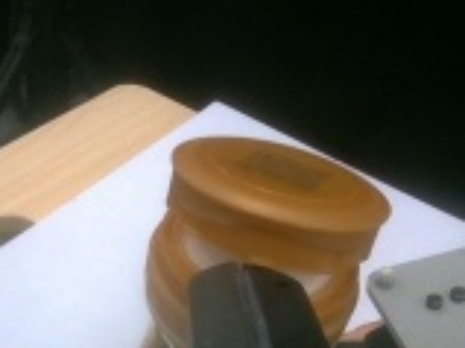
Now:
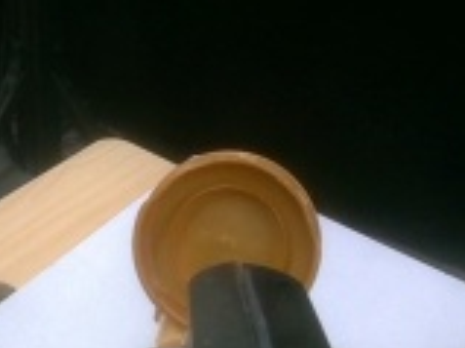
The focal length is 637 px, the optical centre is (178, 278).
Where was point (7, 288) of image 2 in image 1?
[26, 221]
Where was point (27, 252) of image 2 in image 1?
[46, 189]
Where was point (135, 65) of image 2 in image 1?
[149, 24]
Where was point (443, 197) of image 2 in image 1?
[459, 162]
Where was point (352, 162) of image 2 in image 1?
[368, 125]
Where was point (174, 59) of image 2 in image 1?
[189, 18]
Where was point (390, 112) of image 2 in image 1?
[409, 73]
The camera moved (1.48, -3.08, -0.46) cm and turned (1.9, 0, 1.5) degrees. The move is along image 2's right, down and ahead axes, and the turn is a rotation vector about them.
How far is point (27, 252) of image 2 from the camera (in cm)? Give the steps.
Match in image 1: (46, 189)
Lens distortion: small
Corrected for the turn = (46, 189) rotated by (-1.9, 0, -1.5) degrees = (45, 214)
Parallax in y = 214 - 252 = -38 px
Pixels from centre = 214 - 278 = -64 px
Depth = (focal length · move down - pixels from centre · move ahead) / parallax = (637 · (-3.08) - (-64) · (-0.46)) / (-38) = (-1961.96 - 29.44) / (-38) = -1991.4 / (-38) = 52.4 cm
